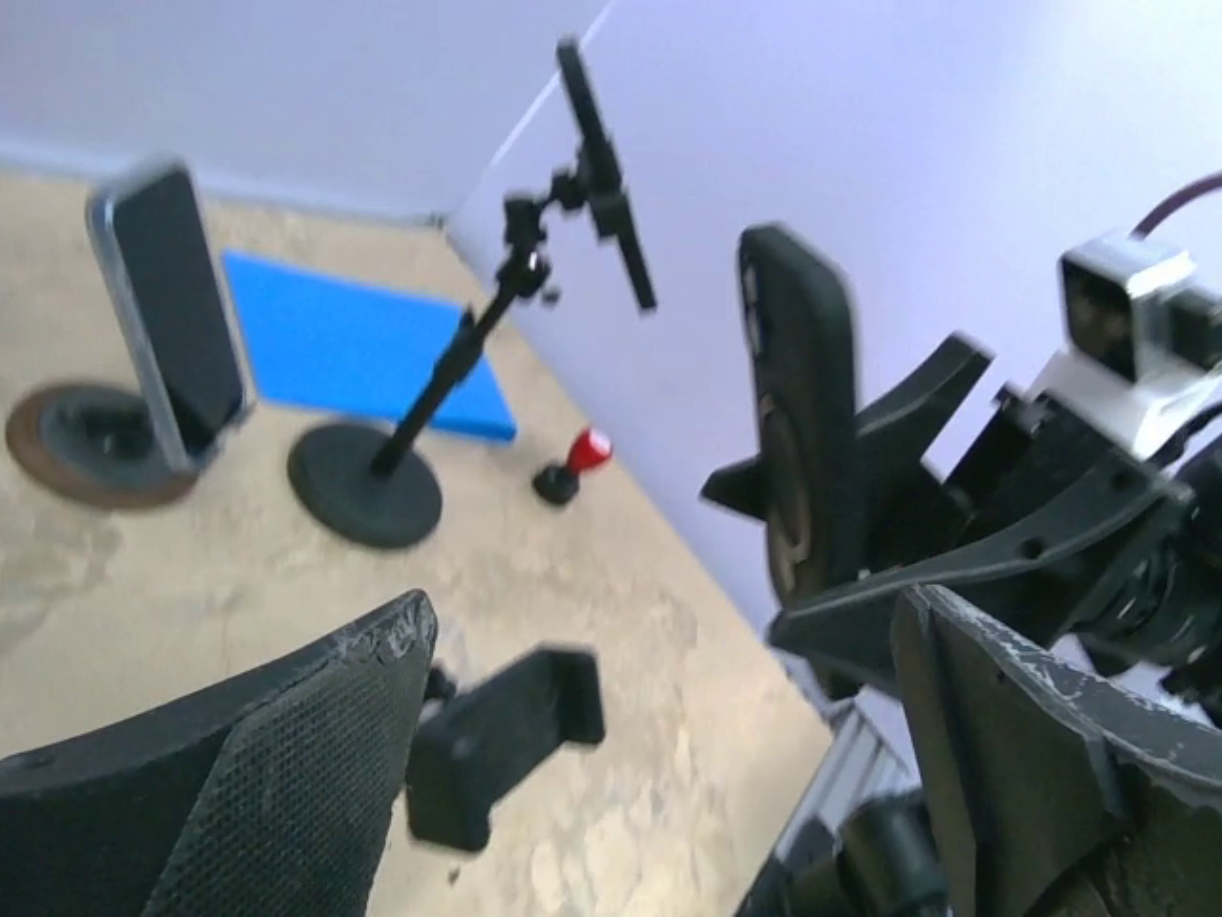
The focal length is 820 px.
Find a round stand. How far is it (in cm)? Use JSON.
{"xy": [375, 511], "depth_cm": 56.2}
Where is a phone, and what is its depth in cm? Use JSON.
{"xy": [146, 218], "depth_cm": 37.7}
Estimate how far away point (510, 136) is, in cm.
93.6
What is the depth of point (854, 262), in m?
0.81
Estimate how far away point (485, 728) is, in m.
0.24
